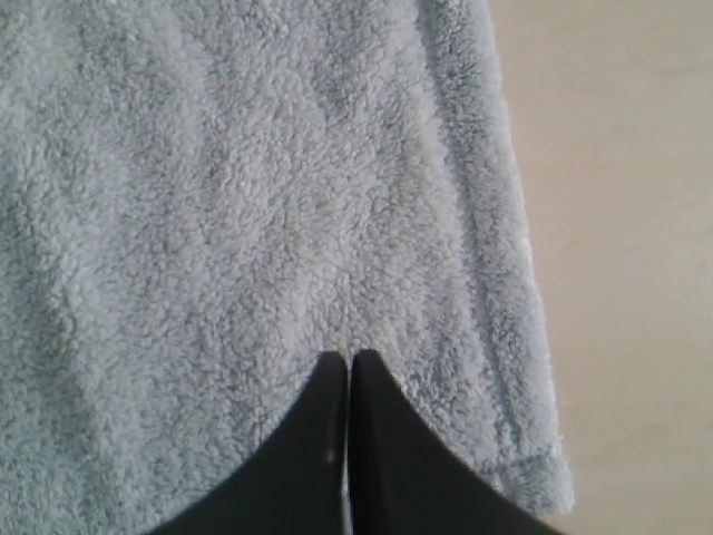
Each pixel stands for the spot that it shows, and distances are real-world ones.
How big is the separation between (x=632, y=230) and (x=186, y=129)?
0.14 meters

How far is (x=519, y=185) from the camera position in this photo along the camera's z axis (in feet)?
0.57

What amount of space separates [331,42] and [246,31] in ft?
0.08

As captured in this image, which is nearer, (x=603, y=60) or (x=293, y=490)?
(x=293, y=490)

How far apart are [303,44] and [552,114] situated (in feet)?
0.27

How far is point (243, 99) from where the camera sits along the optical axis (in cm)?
16.2

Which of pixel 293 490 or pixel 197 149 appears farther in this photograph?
pixel 197 149

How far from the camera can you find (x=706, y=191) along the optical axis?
0.18 metres

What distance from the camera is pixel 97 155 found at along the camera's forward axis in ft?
0.51

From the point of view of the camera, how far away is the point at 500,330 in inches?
6.77

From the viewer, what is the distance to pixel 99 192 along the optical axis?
0.16 meters

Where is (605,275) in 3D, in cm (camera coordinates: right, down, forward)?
(8.1, 1.0, 17.8)

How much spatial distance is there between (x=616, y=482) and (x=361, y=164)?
130 mm

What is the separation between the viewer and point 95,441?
0.509ft

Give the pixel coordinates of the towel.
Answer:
(224, 167)

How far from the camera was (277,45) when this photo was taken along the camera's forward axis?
16.3cm

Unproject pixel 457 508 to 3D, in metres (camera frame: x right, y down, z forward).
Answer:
(0.012, 0.030, 0.064)
